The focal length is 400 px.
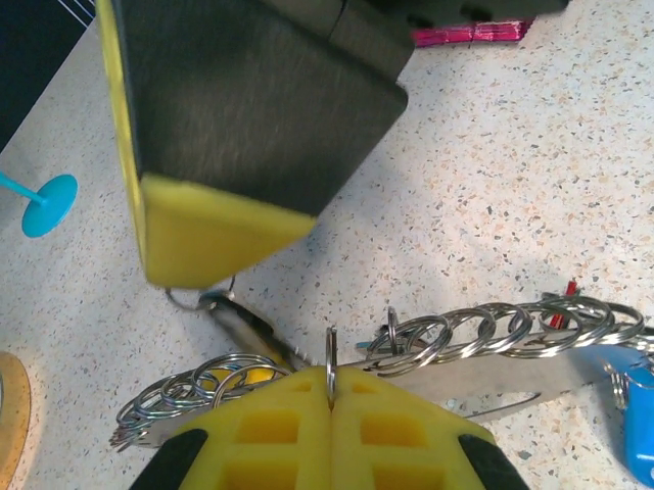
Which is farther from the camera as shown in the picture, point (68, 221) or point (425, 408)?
point (68, 221)

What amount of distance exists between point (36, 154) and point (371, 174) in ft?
1.439

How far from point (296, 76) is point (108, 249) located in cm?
33.2

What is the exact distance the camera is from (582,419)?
17.0cm

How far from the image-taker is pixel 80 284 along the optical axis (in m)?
0.338

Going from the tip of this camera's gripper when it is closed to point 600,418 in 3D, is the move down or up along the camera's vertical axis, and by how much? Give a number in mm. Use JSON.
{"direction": "down", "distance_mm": 40}

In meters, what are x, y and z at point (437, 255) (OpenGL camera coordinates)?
(0.063, -0.006, -0.227)

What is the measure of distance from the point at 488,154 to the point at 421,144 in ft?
0.144

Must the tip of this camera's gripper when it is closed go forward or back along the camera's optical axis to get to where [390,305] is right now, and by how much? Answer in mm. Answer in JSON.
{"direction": "forward", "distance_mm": 132}

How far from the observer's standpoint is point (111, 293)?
0.319 metres

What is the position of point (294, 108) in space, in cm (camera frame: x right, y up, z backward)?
(-0.6, 2.5, -7.3)

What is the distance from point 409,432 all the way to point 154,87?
73mm

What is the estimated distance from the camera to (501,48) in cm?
27.2

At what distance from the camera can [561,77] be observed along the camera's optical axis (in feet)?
0.803

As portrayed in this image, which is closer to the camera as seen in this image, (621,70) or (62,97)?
(621,70)

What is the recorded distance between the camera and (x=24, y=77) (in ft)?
1.735

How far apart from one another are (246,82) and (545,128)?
0.738 ft

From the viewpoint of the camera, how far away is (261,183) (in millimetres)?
75

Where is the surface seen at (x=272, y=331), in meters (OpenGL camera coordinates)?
(-0.034, -0.054, -0.247)

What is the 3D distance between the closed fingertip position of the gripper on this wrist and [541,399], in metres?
0.130

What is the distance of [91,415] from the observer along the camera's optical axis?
273 millimetres

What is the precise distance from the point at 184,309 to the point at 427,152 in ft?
0.653

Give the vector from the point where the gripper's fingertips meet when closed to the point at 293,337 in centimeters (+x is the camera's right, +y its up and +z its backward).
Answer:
(-2.1, -2.2, -14.7)

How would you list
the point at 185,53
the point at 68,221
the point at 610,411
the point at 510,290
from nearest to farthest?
the point at 185,53 < the point at 610,411 < the point at 510,290 < the point at 68,221

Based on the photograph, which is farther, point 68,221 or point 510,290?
point 68,221

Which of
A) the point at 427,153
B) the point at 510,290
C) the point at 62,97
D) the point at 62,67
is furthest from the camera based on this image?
the point at 62,67

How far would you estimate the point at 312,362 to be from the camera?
22.7 cm
